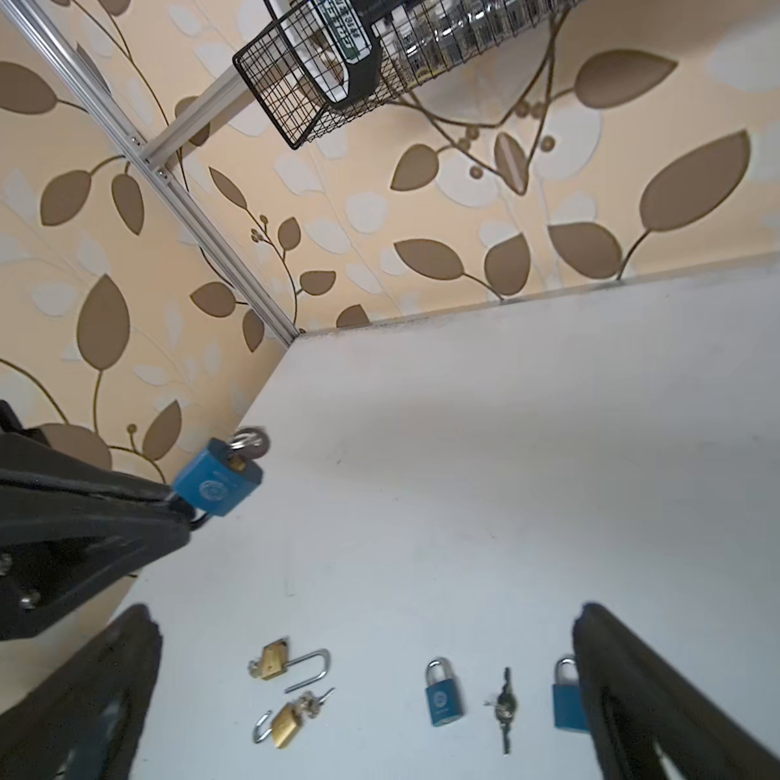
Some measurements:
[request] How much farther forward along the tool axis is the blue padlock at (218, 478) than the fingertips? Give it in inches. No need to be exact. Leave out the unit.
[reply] 3
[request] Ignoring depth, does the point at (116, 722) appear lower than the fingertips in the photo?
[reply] yes
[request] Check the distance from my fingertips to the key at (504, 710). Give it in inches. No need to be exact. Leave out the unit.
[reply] 12
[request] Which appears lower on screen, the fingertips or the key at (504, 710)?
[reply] the key at (504, 710)
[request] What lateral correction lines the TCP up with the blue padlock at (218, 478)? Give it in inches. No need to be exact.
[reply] 2 to the left
